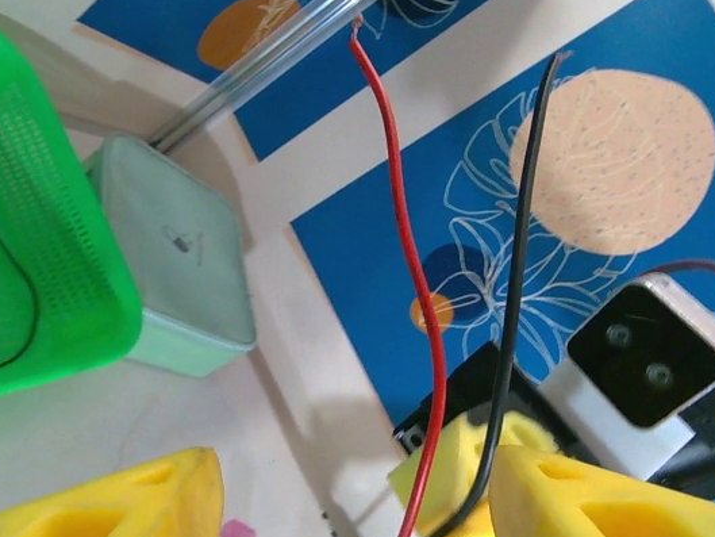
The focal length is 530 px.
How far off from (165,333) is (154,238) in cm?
11.2

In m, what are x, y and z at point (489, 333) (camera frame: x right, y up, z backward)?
(0.183, -0.090, -0.739)

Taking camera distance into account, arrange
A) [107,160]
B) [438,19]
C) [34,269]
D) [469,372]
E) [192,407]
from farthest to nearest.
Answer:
[438,19]
[192,407]
[107,160]
[34,269]
[469,372]

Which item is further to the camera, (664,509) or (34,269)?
(34,269)

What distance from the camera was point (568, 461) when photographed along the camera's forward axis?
8.2cm

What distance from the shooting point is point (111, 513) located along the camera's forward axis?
0.232 feet

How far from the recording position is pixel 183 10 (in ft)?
2.186

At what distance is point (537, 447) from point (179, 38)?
0.710 meters

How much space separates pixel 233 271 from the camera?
0.696 metres

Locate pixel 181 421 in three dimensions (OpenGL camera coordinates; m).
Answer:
(-0.203, -0.176, -0.606)

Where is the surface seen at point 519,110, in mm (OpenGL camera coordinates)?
(218, 212, -719)

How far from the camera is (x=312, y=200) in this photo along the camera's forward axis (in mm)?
823

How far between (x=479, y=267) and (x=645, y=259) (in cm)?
20.6

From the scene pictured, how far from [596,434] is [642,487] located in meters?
0.139

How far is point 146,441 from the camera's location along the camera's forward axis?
0.550m

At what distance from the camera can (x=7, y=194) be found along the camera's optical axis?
20.57 inches

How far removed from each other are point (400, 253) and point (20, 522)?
724 mm

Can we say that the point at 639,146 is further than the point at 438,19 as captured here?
No

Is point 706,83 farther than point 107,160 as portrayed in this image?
Yes

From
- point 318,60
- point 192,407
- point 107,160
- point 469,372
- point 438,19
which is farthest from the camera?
point 318,60

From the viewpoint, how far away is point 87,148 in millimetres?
717

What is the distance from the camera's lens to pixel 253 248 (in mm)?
860

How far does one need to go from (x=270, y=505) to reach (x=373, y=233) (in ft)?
1.302
